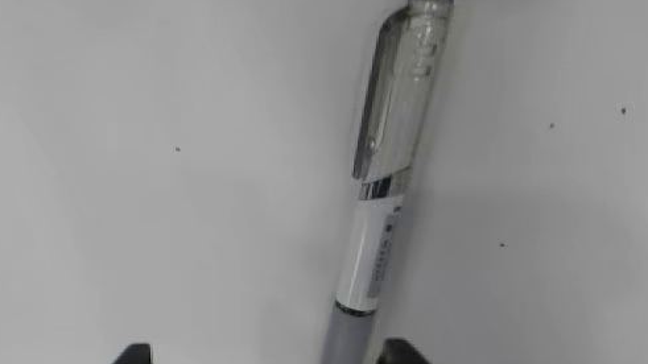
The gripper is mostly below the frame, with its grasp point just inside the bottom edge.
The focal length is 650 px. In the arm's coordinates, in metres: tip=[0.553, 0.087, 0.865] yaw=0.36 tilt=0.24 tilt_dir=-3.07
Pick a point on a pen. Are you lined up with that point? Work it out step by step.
Pen: pixel (378, 236)
Going straight down, the gripper lands at: (312, 229)
Gap right in the picture ≈ 0.019 m
Gap up in the picture ≈ 0.002 m
Picture right, in the arm's axes = (cos(yaw), sin(yaw)) = (cos(0.36), sin(0.36)) = (0.936, 0.352)
Picture up, in the arm's axes = (-sin(yaw), cos(yaw)) = (-0.352, 0.936)
Move = gap right × picture right + gap up × picture up = 0.019 × (0.936, 0.352) + 0.002 × (-0.352, 0.936) = (0.017, 0.009) m
Goal = tip + move = (0.553, 0.087) + (0.017, 0.009) = (0.570, 0.096) m
Distance to move = √(0.017² + 0.009²) = 0.019 m
Lined up (within 0.02 m)? 0.019 < 0.02, so yes
